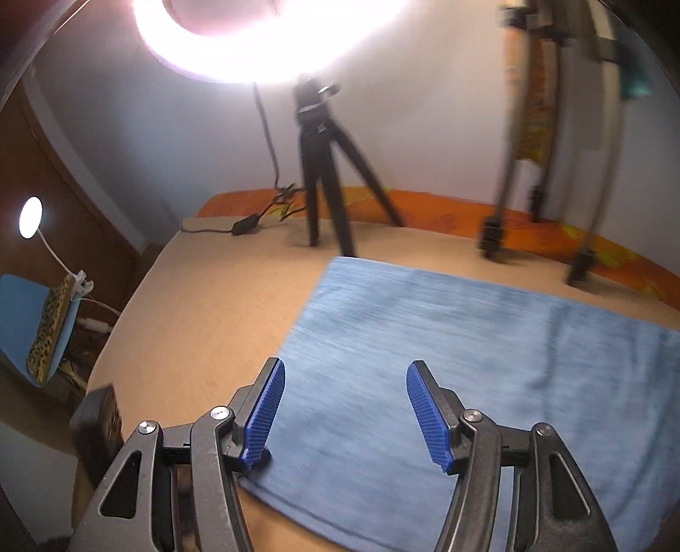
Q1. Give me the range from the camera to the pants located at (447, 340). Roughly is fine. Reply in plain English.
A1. I'd estimate 204 millimeters.

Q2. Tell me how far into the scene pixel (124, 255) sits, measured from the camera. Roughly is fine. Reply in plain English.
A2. 1136 millimeters from the camera.

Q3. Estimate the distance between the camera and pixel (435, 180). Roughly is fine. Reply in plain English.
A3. I'd say 331 millimeters.

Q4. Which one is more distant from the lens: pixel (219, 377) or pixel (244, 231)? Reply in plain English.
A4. Pixel (244, 231), I'd say.

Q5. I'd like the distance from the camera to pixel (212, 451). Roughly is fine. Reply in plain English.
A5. The camera is 65 millimeters from pixel (212, 451).

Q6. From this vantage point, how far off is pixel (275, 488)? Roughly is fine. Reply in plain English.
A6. Maybe 154 millimeters.

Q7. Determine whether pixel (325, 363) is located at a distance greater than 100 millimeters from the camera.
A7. Yes

